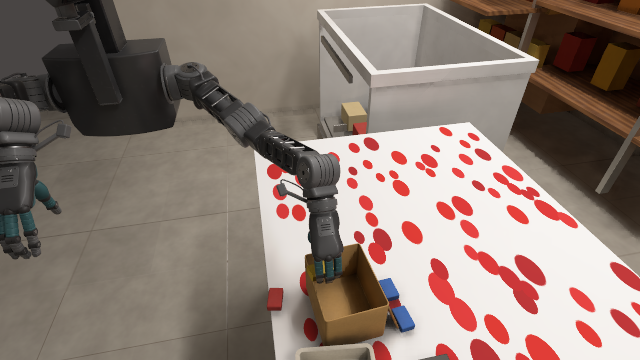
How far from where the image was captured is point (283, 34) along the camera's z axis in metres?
2.937

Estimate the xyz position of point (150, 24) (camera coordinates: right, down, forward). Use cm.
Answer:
(-127.4, -116.9, 270.4)

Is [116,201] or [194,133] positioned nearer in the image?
[116,201]

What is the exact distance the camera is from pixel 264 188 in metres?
1.237

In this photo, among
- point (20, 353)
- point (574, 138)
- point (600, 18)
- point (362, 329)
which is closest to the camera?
point (362, 329)

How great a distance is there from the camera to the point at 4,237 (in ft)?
2.087

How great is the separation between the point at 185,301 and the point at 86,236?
835mm

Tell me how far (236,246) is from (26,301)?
1028 millimetres

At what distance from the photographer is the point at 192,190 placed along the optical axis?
2.437 meters

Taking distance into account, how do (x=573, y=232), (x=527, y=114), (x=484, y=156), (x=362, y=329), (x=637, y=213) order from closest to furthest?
(x=362, y=329)
(x=573, y=232)
(x=484, y=156)
(x=637, y=213)
(x=527, y=114)

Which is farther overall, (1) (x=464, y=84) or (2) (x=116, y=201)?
(2) (x=116, y=201)

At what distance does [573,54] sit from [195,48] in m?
2.739

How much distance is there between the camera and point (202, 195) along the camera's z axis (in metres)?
2.394

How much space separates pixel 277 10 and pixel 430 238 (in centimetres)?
241.3

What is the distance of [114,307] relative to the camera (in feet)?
5.688

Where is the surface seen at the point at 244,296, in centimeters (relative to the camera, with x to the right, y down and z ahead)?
(-37.3, 57.5, 177.6)

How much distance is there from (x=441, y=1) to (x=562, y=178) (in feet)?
5.636

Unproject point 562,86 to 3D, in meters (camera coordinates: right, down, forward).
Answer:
(1.574, -0.607, 2.334)

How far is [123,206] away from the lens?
231.4 cm

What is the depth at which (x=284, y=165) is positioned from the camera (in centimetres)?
82.4

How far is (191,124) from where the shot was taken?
316.7cm

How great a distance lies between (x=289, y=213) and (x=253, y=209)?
1.192m

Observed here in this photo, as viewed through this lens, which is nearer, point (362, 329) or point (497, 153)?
point (362, 329)
